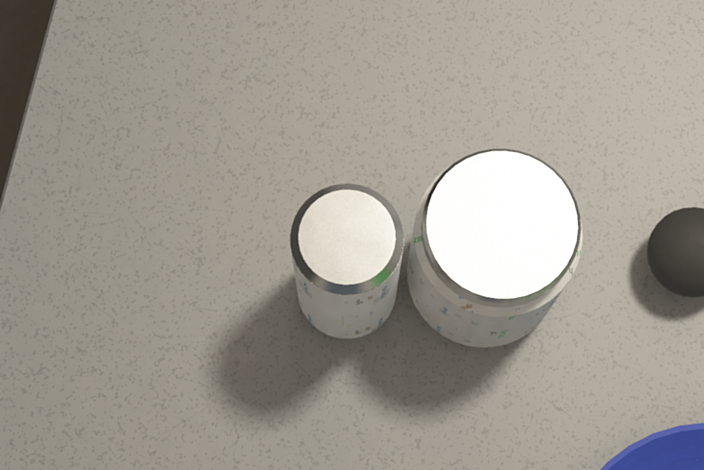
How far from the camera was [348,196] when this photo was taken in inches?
30.01

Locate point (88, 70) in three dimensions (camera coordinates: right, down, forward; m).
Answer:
(-0.147, -0.092, 0.916)

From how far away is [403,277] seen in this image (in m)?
0.891

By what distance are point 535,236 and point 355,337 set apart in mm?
144

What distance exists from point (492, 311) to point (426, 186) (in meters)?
0.137

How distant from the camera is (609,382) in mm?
878

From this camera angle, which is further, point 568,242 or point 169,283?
point 169,283

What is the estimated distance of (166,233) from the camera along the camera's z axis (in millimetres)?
896

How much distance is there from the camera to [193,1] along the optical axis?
92.6cm

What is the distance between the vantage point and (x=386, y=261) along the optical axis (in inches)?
29.74

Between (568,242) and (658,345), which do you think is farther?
(658,345)

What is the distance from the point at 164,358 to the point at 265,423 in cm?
6.5

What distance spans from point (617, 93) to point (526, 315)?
0.180m

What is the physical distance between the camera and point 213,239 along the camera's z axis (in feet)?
2.936

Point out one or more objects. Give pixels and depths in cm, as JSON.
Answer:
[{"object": "jar", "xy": [493, 247], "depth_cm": 77.2}]

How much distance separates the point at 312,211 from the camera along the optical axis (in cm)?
76.1

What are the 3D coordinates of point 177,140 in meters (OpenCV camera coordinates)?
(-0.096, -0.052, 0.907)
